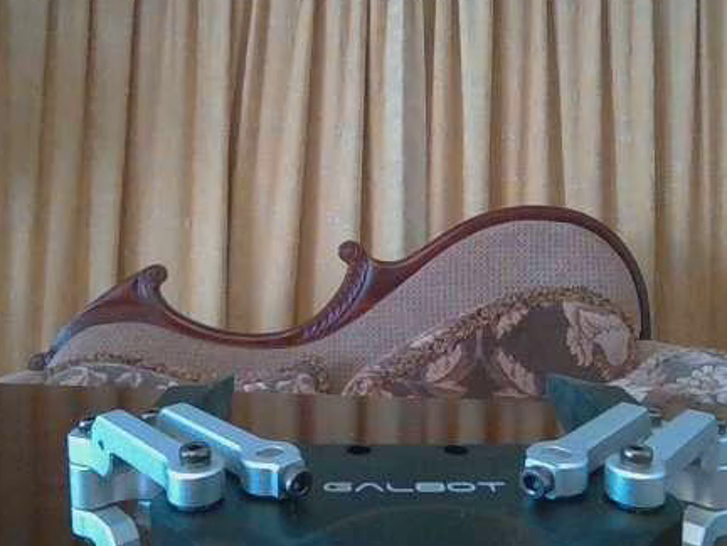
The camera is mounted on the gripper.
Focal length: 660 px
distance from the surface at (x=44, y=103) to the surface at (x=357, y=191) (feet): 3.9
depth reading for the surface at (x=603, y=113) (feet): 7.6
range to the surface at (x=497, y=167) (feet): 7.7
